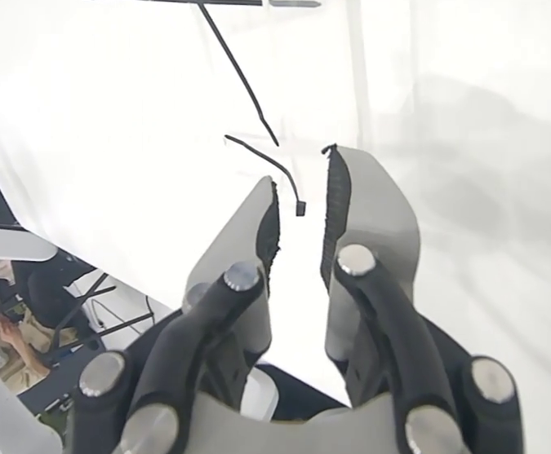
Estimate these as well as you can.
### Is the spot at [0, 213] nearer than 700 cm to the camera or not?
yes

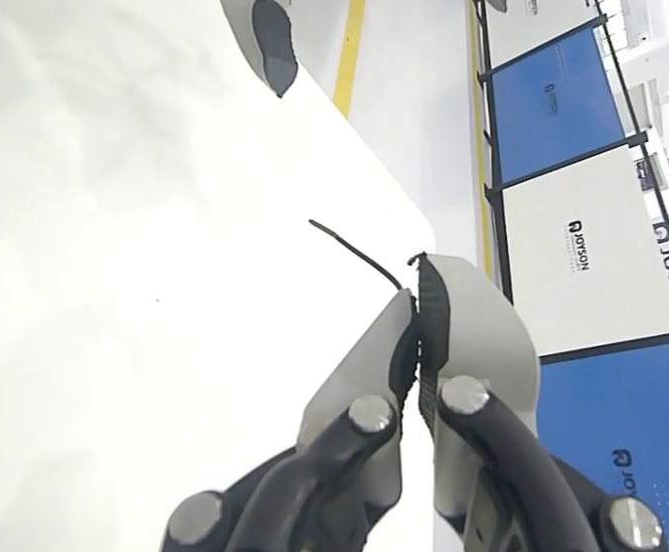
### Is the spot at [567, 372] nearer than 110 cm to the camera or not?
no

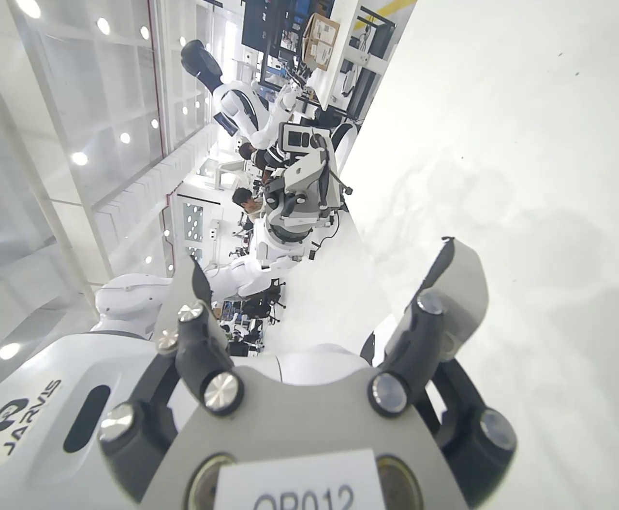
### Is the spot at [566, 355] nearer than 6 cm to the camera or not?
no

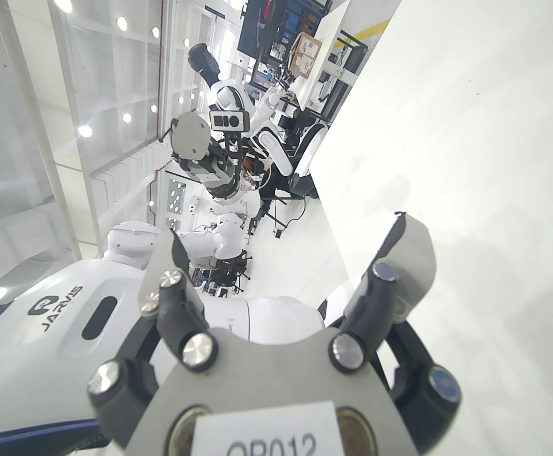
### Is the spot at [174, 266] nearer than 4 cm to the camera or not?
no

